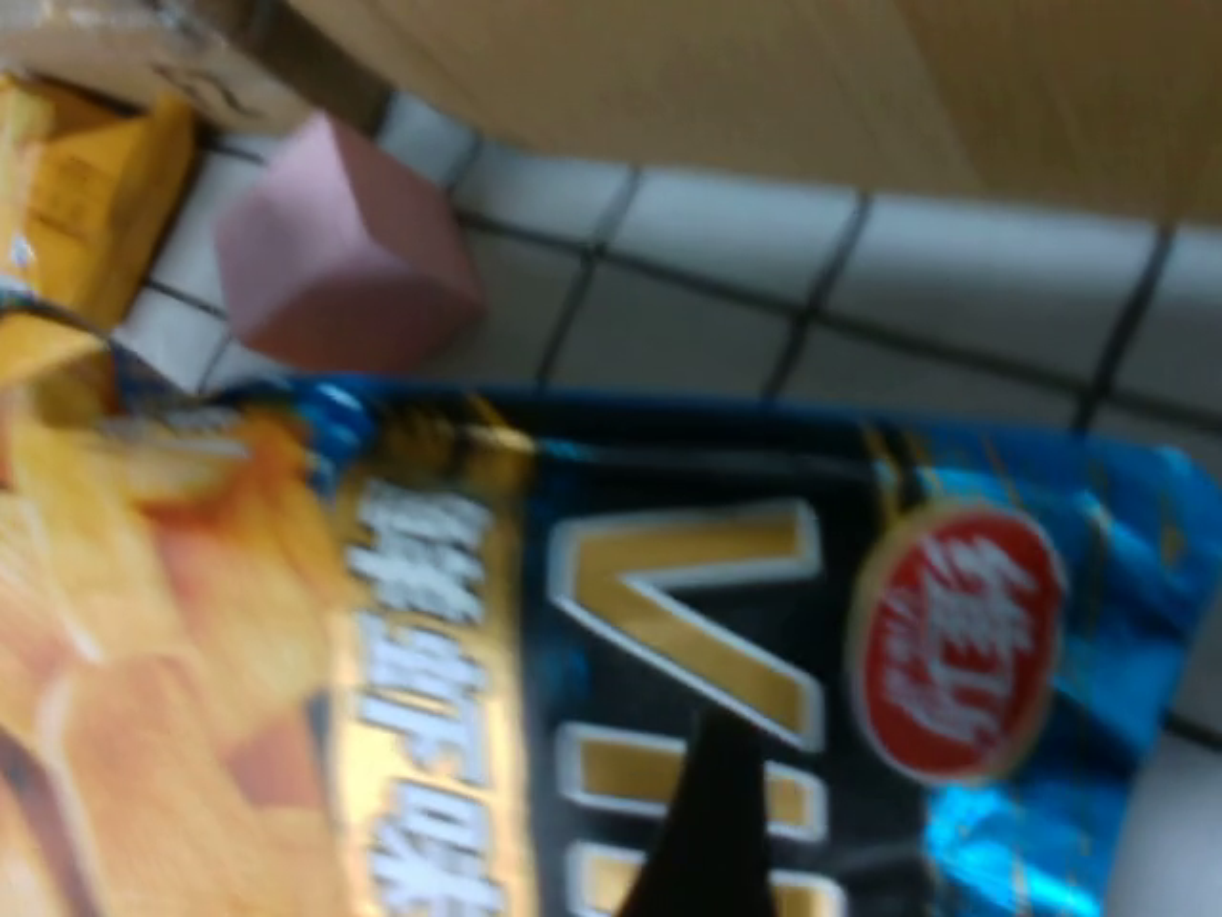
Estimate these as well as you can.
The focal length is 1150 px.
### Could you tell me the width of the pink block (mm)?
47

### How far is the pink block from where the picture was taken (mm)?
210

